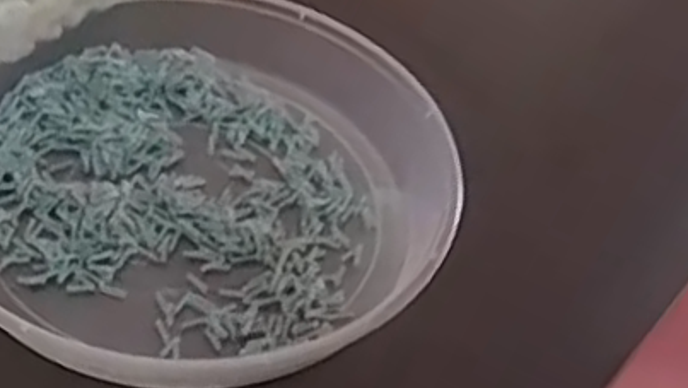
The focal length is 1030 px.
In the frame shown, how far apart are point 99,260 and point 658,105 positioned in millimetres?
333

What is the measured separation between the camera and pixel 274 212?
1.534ft

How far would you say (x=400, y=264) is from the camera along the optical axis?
0.467 metres

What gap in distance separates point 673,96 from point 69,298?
1.159ft

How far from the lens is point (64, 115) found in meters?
0.491

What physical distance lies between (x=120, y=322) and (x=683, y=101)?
342 millimetres

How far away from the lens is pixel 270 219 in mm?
464

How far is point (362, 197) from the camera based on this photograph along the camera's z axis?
485mm

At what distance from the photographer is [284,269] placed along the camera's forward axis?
0.446 m

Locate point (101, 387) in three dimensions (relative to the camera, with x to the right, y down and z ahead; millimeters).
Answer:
(-94, 74, 384)

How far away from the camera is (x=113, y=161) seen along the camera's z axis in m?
0.476

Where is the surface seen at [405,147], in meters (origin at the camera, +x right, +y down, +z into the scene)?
(0.028, -0.021, 0.498)

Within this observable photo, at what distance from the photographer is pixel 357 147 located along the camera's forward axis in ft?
1.668

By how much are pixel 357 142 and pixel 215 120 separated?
70 mm

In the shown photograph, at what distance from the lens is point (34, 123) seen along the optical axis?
1.590ft

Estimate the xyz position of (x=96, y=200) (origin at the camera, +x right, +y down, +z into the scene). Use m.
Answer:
(-0.110, 0.003, 0.448)
